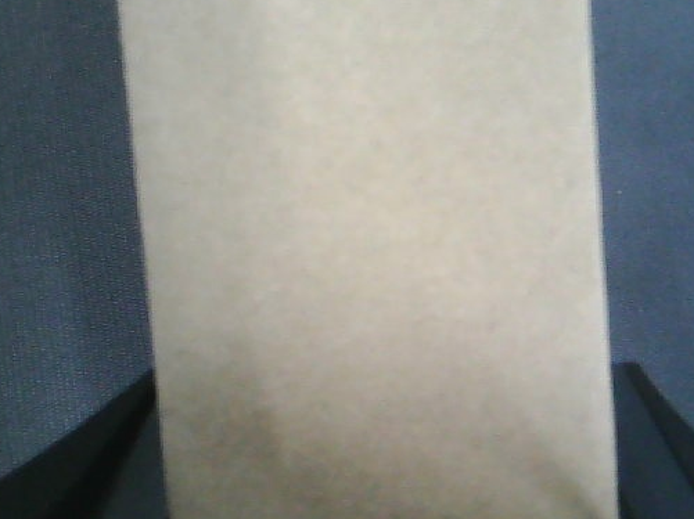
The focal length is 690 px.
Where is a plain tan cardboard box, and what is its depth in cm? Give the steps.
Pixel: (362, 105)
Endpoints: (147, 256), (599, 231)
Size in the image = sqrt((599 - 147)^2 + (256 - 231)^2) = 453 px
Real size ≈ 5.0 cm
Depth = focal length * real size / size in the image = 690 * 5.0 / 453 = 7.6 cm
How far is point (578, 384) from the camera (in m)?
0.074
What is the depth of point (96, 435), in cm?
8.1
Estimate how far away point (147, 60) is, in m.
0.076
